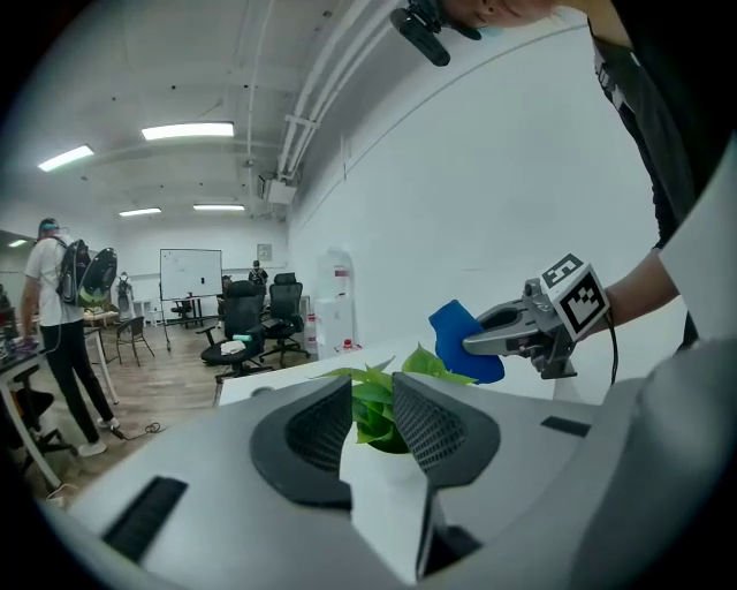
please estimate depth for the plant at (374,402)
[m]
Maybe 0.17 metres.
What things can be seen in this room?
There are office chairs, a whiteboard, desks, ceiling lights, a green plant, a blue cloth-like item, grippers and several people.
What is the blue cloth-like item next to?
The blue item is held in a gray gripper, next to the green leaves of a plant.
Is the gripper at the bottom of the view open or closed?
The gripper is open, with a gap between its two dark fingers.
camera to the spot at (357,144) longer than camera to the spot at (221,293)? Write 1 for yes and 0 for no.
0
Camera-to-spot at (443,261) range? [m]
About 0.82 metres.
